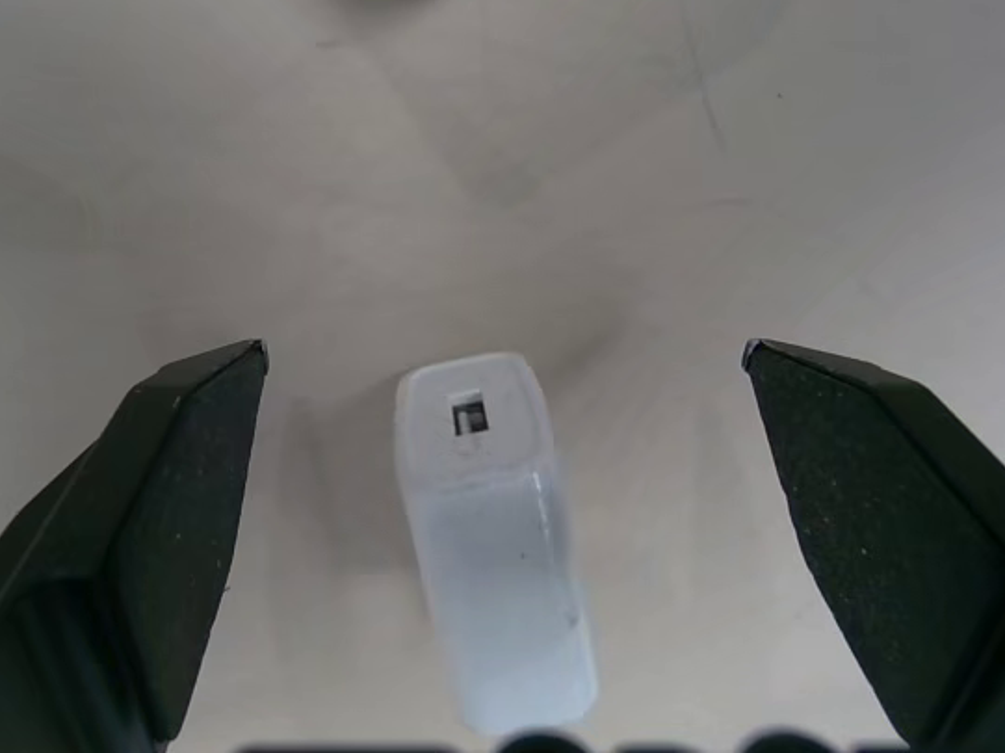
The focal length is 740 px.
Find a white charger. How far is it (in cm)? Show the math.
Pixel: (495, 532)
Edge pixels: (419, 561), (568, 531)
Size in pixels = √((568 − 419)² + (561 − 531)²) = 152 px
Physical size ≈ 1.9 cm
Distance = focal length × physical size / size in pixels = 740 × 1.9 / 152 = 9.2 cm
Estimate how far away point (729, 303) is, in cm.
12.0
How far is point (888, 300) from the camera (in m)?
0.121
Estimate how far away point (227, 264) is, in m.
0.112
